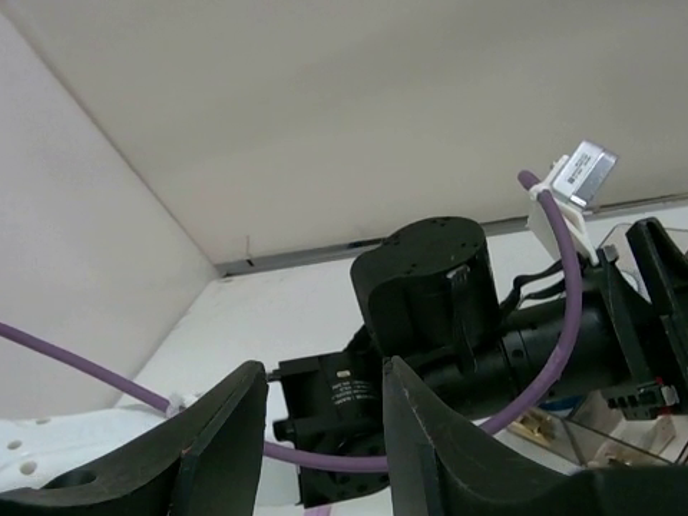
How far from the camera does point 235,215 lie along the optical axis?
3.217 feet

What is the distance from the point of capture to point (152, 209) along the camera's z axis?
101.0 centimetres

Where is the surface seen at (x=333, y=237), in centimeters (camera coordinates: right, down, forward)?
(-1.8, -3.3, 92.8)

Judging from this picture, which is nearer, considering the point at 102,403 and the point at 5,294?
the point at 5,294

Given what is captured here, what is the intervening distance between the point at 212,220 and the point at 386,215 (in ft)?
1.096

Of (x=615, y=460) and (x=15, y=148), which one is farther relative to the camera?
(x=15, y=148)

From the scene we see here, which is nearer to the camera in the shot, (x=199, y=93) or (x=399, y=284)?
(x=399, y=284)

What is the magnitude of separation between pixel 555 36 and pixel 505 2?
63 mm

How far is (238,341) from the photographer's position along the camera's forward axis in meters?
0.855

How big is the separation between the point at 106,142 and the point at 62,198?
0.434 feet

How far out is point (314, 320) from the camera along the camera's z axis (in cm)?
79.6

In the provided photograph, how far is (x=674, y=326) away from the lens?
10.53 inches

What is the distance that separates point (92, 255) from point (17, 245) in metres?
0.115

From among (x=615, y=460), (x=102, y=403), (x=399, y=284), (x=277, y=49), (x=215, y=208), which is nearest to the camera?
(x=399, y=284)

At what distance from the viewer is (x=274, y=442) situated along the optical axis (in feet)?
0.919

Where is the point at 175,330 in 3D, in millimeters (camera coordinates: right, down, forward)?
(-295, 127, 986)

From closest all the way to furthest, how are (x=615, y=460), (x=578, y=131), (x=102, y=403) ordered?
(x=615, y=460) → (x=578, y=131) → (x=102, y=403)

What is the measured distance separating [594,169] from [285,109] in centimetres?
53.8

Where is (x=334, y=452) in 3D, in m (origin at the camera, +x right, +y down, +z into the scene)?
(-0.005, 0.100, 0.285)

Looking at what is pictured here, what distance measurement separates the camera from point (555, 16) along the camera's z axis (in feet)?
1.927

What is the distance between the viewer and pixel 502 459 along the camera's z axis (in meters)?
0.079

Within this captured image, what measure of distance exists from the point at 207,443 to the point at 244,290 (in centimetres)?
90.3

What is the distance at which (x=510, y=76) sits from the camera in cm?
64.6
